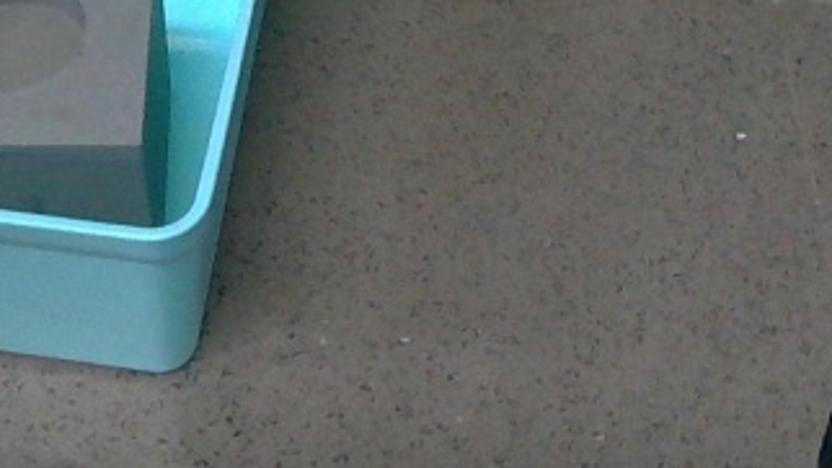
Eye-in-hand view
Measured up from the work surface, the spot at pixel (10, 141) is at 8.1 cm.
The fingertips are 21.6 cm off the work surface.
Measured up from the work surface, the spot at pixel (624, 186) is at 0.0 cm.
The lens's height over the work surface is 31.1 cm.
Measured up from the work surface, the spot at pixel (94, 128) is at 8.1 cm.
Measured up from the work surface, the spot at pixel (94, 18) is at 8.0 cm.
